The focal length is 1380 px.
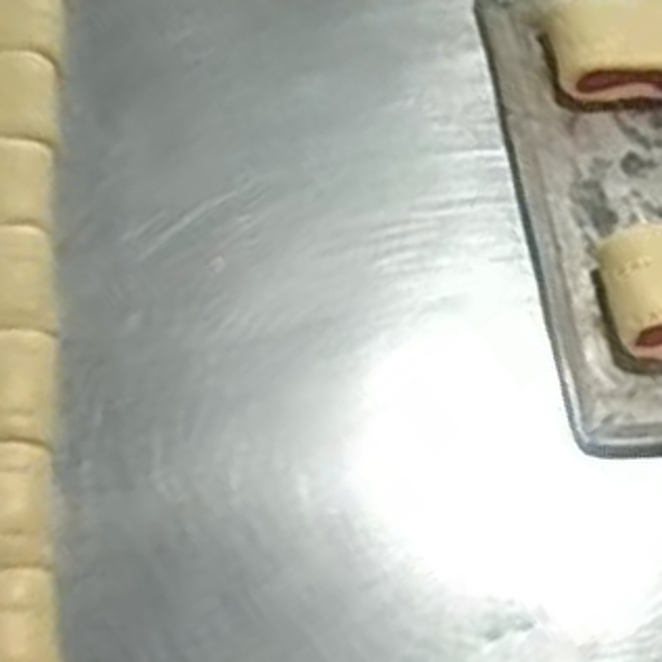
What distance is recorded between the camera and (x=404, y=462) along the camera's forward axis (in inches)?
25.42

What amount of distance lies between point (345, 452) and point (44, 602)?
0.511ft

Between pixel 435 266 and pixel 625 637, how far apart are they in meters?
0.219

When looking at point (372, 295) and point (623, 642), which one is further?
point (372, 295)

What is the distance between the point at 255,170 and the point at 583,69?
7.41 inches

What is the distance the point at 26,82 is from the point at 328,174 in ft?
0.582

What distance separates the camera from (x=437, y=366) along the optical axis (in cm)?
67.6

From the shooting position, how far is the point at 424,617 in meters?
0.606

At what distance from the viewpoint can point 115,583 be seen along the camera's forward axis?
0.612 meters

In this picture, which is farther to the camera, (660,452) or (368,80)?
(368,80)

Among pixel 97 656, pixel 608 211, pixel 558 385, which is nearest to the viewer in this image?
pixel 97 656

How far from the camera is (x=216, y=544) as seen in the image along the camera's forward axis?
0.625 meters

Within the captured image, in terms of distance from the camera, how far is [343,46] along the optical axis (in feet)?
2.705

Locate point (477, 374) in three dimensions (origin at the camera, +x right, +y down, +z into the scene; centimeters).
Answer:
(7.1, 2.2, 67.2)

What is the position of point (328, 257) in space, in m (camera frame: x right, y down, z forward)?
(-0.001, -0.038, 0.722)

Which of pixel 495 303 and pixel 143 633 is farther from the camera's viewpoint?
pixel 495 303

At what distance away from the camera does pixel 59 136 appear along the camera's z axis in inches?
29.92

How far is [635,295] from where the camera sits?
68.6cm

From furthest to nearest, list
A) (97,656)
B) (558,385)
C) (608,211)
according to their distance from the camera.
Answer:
(608,211) > (558,385) > (97,656)

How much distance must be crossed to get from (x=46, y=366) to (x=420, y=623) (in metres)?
0.220

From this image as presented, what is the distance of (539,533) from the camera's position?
0.626 meters

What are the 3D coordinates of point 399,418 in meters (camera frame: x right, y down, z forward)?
(0.033, 0.042, 0.659)

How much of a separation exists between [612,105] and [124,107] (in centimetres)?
27.4
